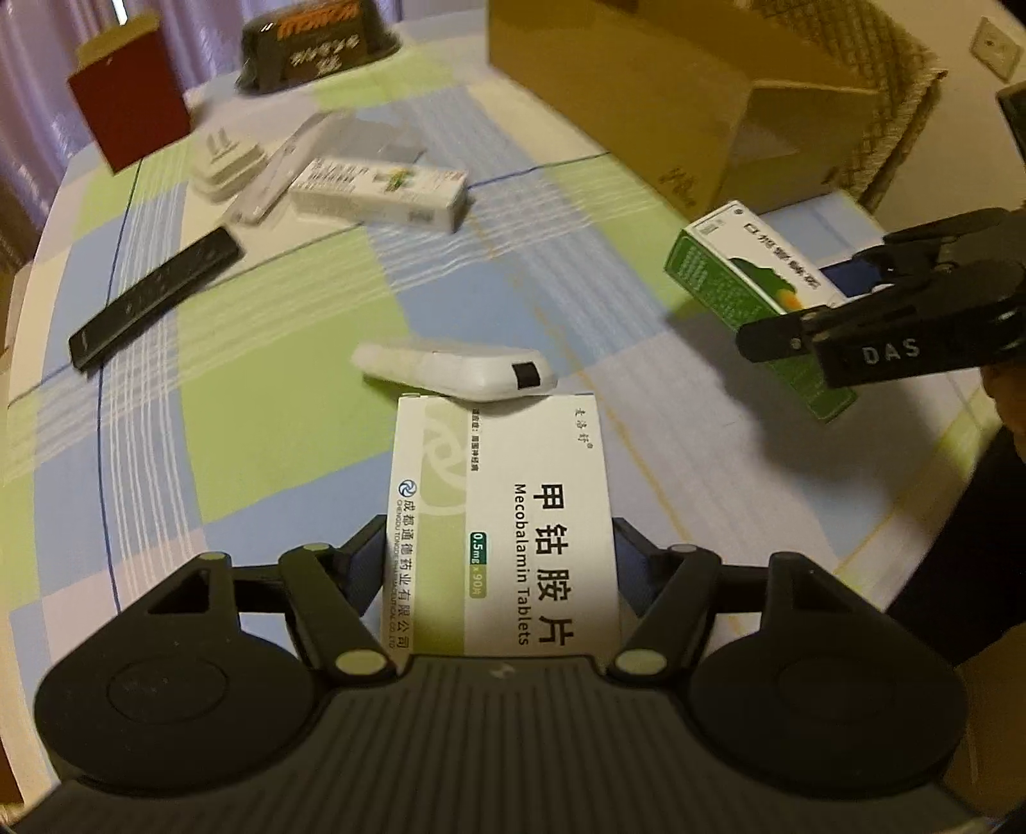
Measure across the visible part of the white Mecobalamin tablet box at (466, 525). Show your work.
True size ~ 6.7 cm
Endpoints: (387, 525), (612, 526)
Size in the image = sqrt((612 - 387)**2 + (526 - 525)**2) = 225 px
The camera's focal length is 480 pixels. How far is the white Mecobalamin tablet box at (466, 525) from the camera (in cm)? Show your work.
Distance from the camera = focal length * true size / size in the image = 480 * 6.7 / 225 = 14.3 cm
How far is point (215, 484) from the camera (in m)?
0.216
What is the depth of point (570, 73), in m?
0.331
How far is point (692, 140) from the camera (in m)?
0.265
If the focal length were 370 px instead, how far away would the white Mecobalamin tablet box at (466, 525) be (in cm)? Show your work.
Distance from the camera = focal length * true size / size in the image = 370 * 6.7 / 225 = 11.0 cm
